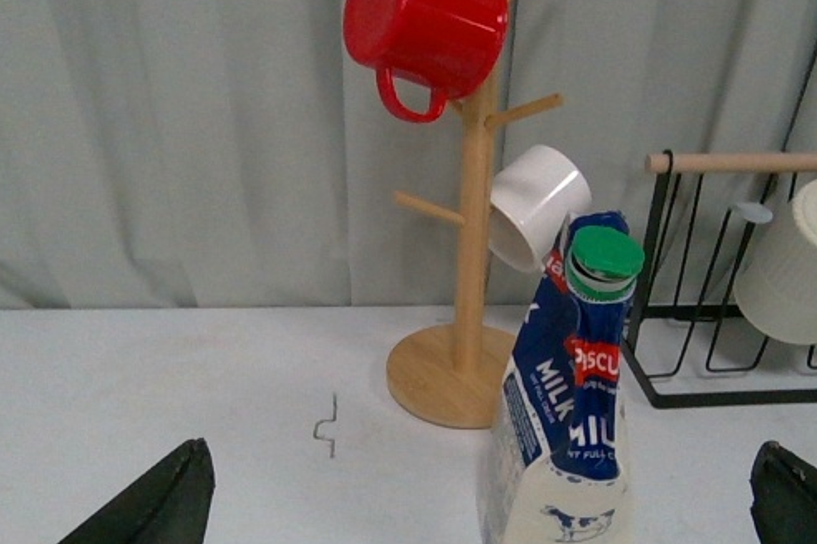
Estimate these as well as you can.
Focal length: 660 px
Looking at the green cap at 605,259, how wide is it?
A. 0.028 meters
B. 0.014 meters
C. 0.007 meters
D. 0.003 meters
A. 0.028 meters
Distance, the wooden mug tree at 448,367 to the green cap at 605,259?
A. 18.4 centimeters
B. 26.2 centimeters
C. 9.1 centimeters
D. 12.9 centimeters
B. 26.2 centimeters
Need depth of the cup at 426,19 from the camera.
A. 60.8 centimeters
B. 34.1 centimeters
B. 34.1 centimeters
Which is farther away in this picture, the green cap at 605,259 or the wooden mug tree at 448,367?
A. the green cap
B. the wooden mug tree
B. the wooden mug tree
